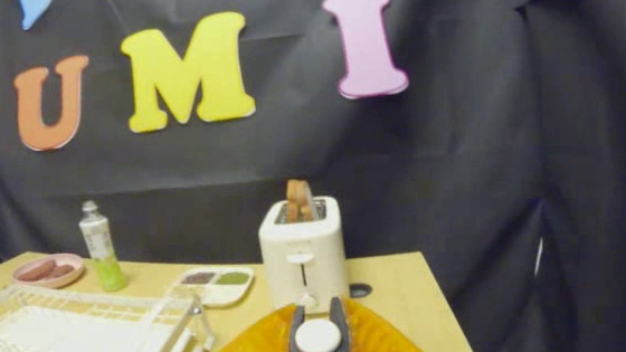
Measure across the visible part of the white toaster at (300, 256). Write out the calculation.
True size ≈ 11.7 cm
Endpoints: (263, 261), (343, 251)
Apparent size = √((343 - 263)² + (261 - 251)²) = 81 px
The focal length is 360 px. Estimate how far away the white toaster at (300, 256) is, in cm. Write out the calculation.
Distance from the camera = focal length × true size / apparent size = 360 × 11.7 / 81 = 52.0 cm
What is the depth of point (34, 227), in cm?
84.2
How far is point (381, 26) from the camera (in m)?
0.794
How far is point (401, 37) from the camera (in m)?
0.789
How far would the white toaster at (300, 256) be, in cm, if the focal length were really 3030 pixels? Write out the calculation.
Distance from the camera = focal length × true size / apparent size = 3030 × 11.7 / 81 = 437.7 cm
